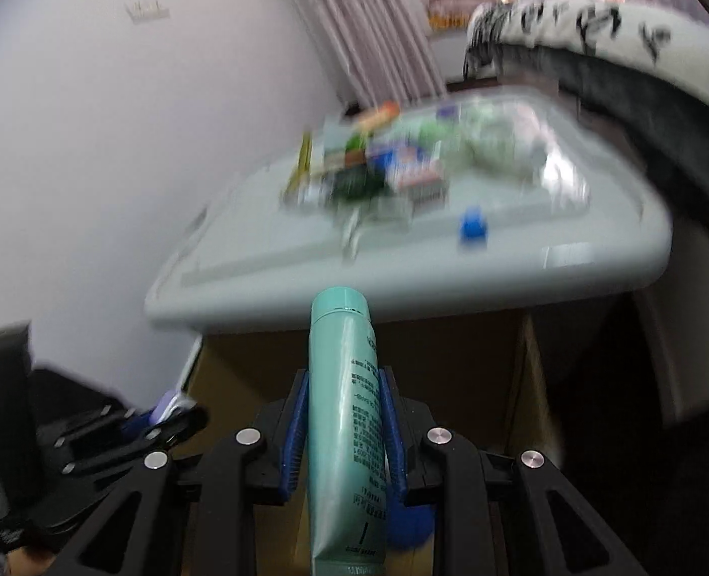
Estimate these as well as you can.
Operator: I need to know if pixel column 541, row 465 is closer than 10 centimeters to the camera. Return JSON.
Robot: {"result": true}
Operator: How far off is pixel column 461, row 238 from whoever took this picture, in cm? Return JSON.
Robot: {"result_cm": 23.3}
Operator: Locate a teal tube and estimate the distance from the camera (cm). Return JSON.
Robot: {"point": [345, 408], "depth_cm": 9.5}
